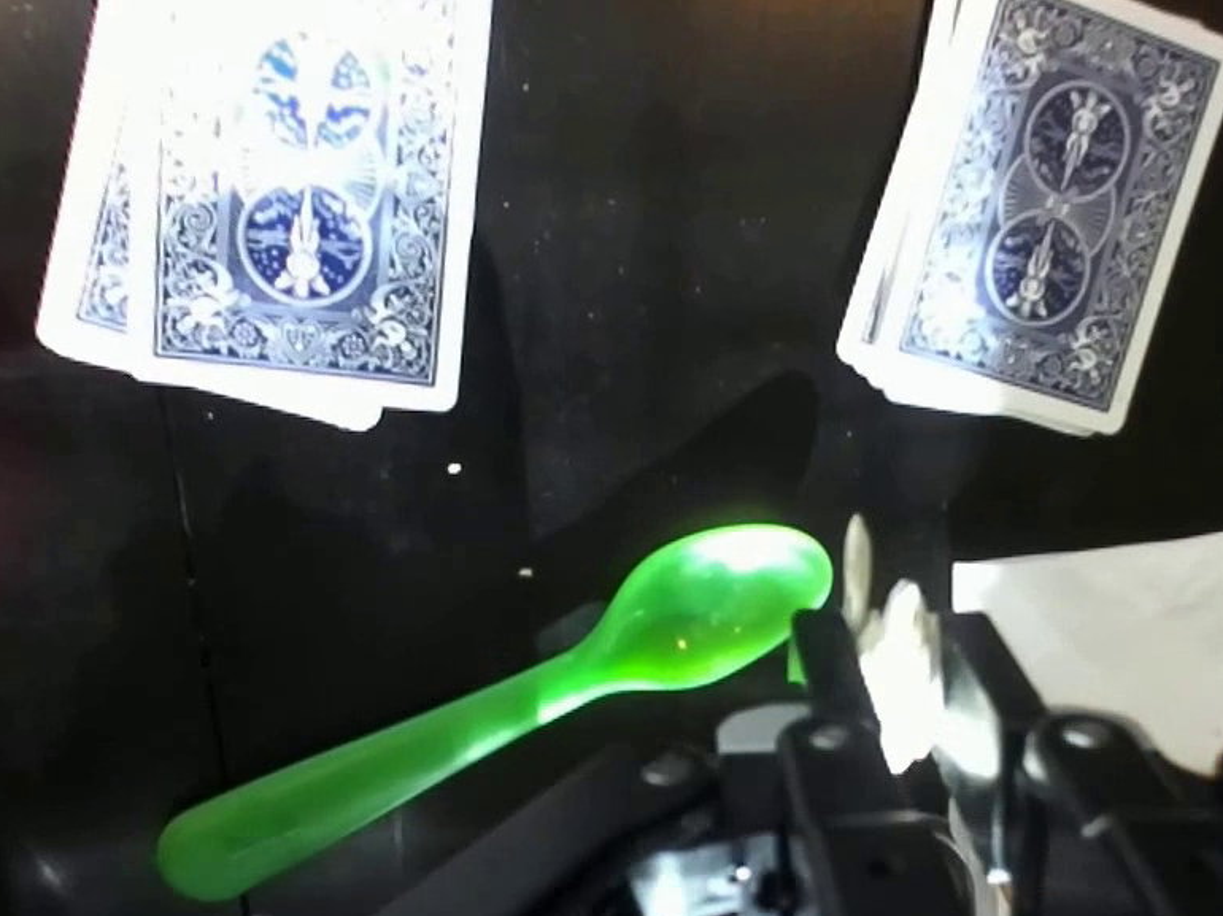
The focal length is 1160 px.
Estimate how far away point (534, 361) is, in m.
0.247
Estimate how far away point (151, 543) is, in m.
0.242
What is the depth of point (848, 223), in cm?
25.0
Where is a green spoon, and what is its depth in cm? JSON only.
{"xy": [699, 618], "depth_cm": 25.6}
